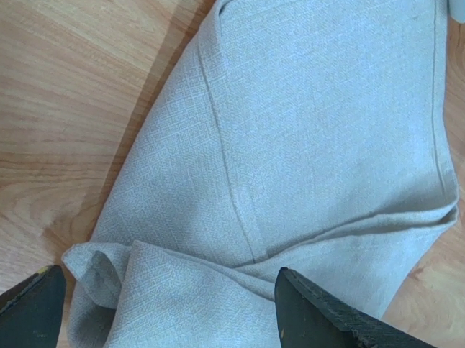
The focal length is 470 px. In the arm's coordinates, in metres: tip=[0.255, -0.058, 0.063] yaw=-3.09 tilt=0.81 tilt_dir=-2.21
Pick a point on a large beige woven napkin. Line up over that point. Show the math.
Large beige woven napkin: at (310, 151)
Where the gripper would land: (96, 235)
Offset right in the picture: about 0.128 m
Offset up in the picture: about 0.026 m
Picture right, in the arm's axes = (cos(yaw), sin(yaw)) = (cos(-3.09), sin(-3.09)) = (-0.999, -0.052)
Picture up, in the arm's axes = (-sin(yaw), cos(yaw)) = (0.052, -0.999)
Move = offset right * picture right + offset up * picture up = 0.128 * (-0.999, -0.052) + 0.026 * (0.052, -0.999) = (-0.127, -0.033) m
Goal = tip + move = (0.255, -0.058) + (-0.127, -0.033) = (0.128, -0.091) m
Length of the move = sqrt((-0.127)^2 + (-0.033)^2) = 0.131 m
Lined up already (within 0.02 m)? 0.131 >= 0.02, so no
